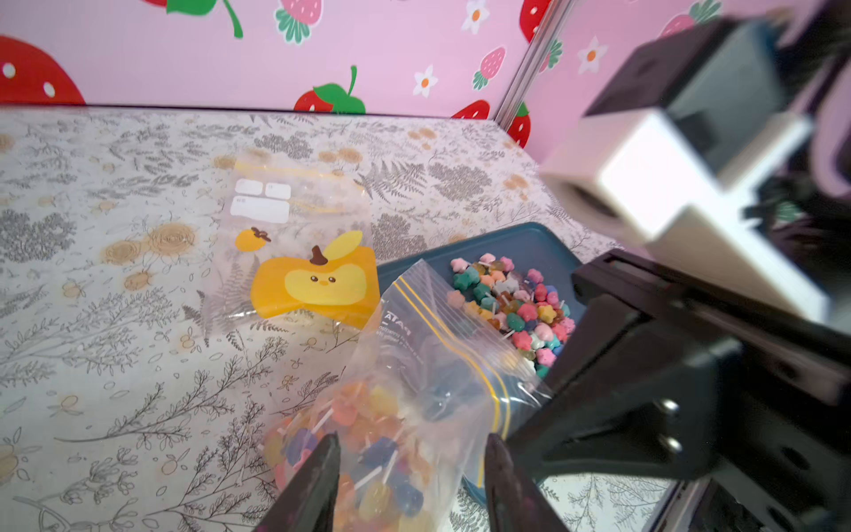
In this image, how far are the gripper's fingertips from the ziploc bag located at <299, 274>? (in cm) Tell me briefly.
Estimated at 24.7 cm.

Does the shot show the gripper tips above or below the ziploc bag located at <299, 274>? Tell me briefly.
The gripper tips appear below the ziploc bag located at <299, 274> in the shot.

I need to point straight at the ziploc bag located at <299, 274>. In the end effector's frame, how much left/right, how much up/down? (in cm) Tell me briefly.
It's 11.8 cm left and 4.9 cm down.

